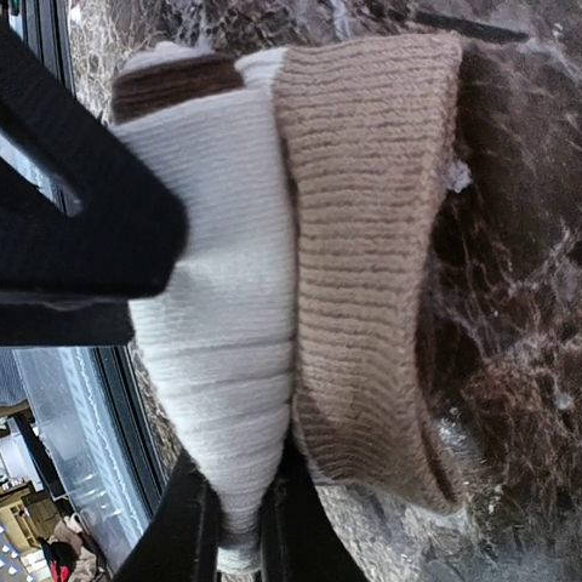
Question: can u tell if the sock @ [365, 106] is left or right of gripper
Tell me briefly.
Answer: The sock @ [365, 106] is positioned to the gripper's right.

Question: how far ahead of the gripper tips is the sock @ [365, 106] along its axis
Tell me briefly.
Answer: To be level with the sock @ [365, 106], the gripper must still advance 0.7 centimetres.

